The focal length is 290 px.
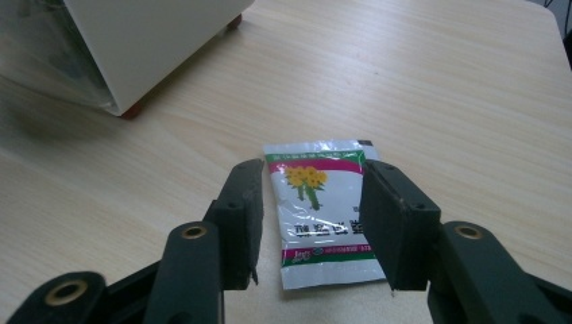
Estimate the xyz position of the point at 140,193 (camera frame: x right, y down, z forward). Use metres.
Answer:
(-0.075, 0.017, 0.152)

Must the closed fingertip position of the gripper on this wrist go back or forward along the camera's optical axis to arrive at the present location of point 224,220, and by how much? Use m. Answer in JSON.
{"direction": "back", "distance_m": 0.041}

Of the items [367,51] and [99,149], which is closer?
[99,149]

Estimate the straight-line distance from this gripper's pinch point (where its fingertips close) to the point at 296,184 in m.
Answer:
0.039

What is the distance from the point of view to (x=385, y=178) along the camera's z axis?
0.086 meters

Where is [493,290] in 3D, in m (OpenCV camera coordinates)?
(0.036, 0.022, 0.050)

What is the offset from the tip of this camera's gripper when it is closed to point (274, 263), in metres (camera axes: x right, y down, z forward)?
(-0.014, 0.041, 0.025)

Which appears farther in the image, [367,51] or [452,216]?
[367,51]

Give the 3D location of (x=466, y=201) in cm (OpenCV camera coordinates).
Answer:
(10.2, 2.3, 16.5)

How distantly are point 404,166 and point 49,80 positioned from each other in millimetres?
197

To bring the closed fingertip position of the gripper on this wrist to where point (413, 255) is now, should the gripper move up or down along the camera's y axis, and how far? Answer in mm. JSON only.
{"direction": "down", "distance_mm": 17}

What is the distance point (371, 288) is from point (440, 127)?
123 millimetres

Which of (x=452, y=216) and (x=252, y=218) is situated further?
(x=452, y=216)

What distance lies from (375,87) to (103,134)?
18.5 cm

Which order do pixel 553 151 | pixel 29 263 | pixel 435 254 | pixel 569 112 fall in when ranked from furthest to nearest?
pixel 569 112 → pixel 553 151 → pixel 29 263 → pixel 435 254

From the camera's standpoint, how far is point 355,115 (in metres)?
0.199

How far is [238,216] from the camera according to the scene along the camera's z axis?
0.071 m

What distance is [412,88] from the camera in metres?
0.220

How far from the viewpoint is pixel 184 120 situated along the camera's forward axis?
0.601 ft

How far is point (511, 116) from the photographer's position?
21.1 cm

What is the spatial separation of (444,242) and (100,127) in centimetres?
18.8

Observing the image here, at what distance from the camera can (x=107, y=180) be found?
0.509 ft

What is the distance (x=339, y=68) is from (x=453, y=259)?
192mm

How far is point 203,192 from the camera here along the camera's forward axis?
0.156m

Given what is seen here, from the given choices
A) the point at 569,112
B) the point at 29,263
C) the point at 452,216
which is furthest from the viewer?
the point at 569,112

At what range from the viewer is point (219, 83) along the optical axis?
0.676 ft

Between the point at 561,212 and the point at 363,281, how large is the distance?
0.128m
